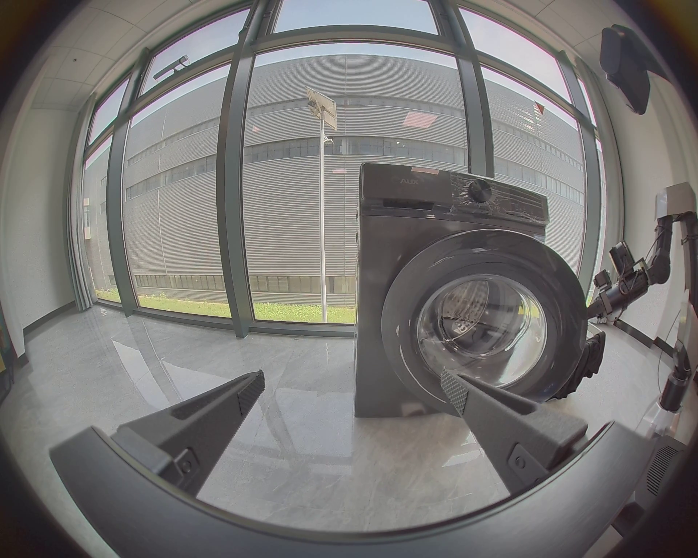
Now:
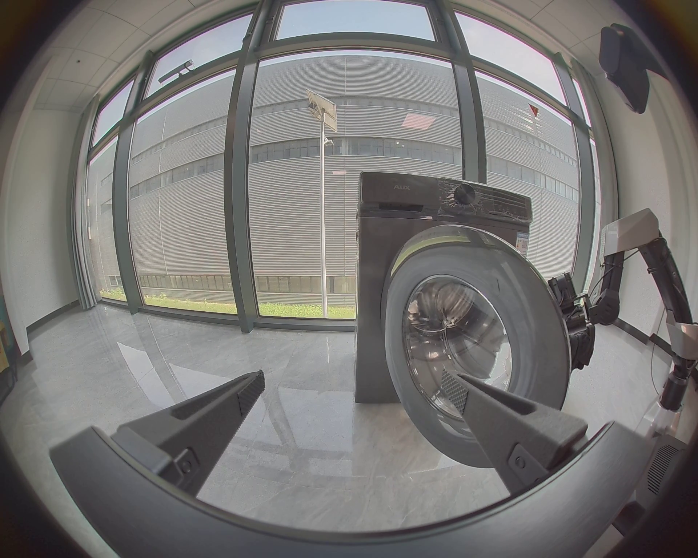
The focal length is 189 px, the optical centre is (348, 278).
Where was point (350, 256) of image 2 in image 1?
[350, 256]
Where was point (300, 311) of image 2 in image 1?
[297, 315]
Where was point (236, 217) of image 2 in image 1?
[231, 216]
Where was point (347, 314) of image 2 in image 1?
[347, 315]
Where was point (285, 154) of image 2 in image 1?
[282, 150]
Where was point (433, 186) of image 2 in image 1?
[445, 181]
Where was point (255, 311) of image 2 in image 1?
[250, 314]
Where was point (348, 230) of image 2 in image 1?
[349, 229]
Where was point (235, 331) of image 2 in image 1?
[229, 336]
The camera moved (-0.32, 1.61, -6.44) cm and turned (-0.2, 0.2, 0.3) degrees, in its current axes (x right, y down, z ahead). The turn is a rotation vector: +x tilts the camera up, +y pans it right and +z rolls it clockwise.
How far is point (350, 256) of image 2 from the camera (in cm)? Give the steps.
Match in image 1: (350, 256)
Lens distortion: small
With the camera's turn undone = (350, 256) rotated by (0.2, -0.2, -0.3) degrees = (349, 255)
Disparity in x = 349 - 350 = -1 px, too small to triangulate
Estimated depth ≈ 118.5 cm
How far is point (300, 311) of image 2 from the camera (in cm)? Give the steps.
Match in image 1: (297, 315)
Lens distortion: small
With the camera's turn undone = (297, 315) rotated by (0.2, -0.2, -0.3) degrees = (297, 315)
Disparity in y = 315 - 311 = 4 px, too small to triangulate
Estimated depth ≈ 130.1 cm
